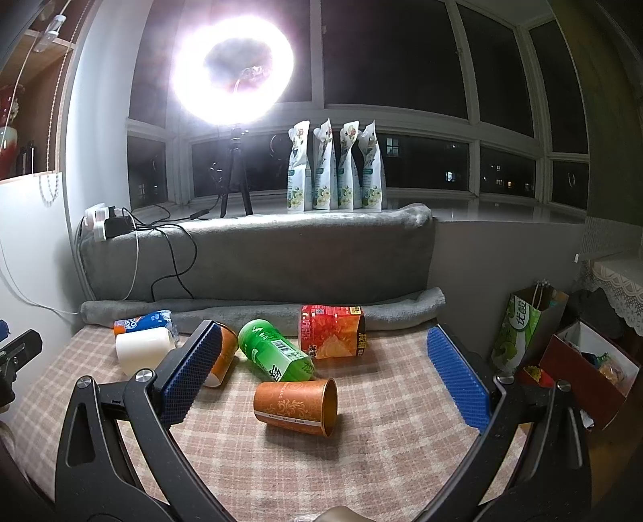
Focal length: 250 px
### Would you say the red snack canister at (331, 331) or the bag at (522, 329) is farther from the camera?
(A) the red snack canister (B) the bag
(B) the bag

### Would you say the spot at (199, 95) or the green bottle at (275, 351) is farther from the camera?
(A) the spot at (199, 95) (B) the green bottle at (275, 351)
(A) the spot at (199, 95)

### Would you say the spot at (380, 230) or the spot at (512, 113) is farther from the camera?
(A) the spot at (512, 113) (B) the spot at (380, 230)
(A) the spot at (512, 113)

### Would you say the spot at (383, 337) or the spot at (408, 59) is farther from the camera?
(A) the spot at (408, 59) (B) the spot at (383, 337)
(A) the spot at (408, 59)

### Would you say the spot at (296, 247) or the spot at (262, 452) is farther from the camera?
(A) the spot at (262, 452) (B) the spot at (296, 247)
(B) the spot at (296, 247)

